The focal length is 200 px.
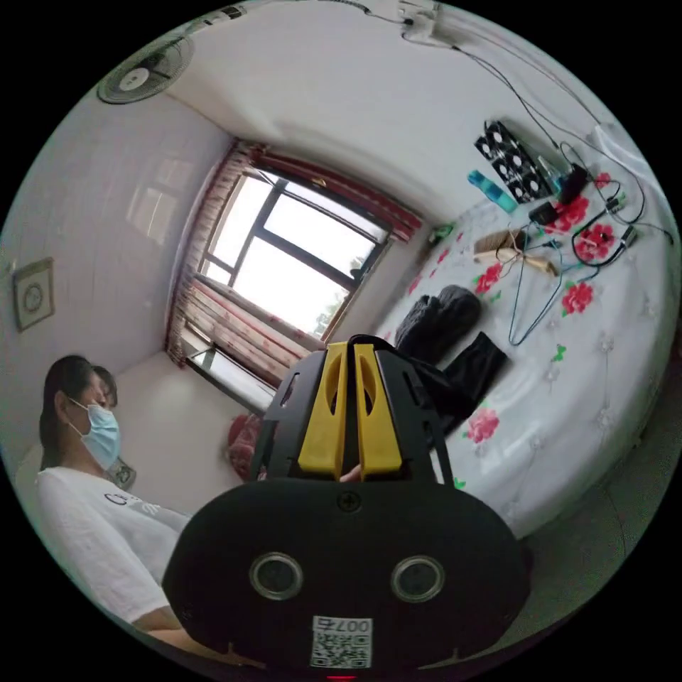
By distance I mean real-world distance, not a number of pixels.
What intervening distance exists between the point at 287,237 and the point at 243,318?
4.344 ft

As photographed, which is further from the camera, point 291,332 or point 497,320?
point 291,332

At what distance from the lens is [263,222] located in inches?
96.58

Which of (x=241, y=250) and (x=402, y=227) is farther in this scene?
(x=241, y=250)

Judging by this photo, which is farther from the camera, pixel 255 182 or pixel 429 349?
pixel 255 182

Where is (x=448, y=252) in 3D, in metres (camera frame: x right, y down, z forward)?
(0.828, -0.724, 1.318)

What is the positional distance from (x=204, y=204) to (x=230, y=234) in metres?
0.685

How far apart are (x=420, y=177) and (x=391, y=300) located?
4.255ft

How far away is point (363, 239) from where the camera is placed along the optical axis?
230.8 centimetres

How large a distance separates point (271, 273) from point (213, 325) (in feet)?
4.252

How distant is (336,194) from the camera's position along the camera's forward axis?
5.771ft

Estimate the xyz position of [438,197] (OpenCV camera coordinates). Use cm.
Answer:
(84.1, -128.6, 132.7)

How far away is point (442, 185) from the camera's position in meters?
1.147

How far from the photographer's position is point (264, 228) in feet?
8.181

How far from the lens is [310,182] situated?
1747mm

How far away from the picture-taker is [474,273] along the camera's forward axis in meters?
0.819

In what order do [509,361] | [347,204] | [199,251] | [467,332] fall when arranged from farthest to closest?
1. [199,251]
2. [347,204]
3. [467,332]
4. [509,361]

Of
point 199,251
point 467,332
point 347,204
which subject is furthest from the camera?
point 199,251

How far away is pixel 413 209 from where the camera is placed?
5.771 feet

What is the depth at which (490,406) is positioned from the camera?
1.377 ft

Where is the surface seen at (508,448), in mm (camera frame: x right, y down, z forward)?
(356, 219, 304)

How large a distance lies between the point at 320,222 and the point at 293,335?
158.2 centimetres

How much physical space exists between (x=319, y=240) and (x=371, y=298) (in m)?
1.085
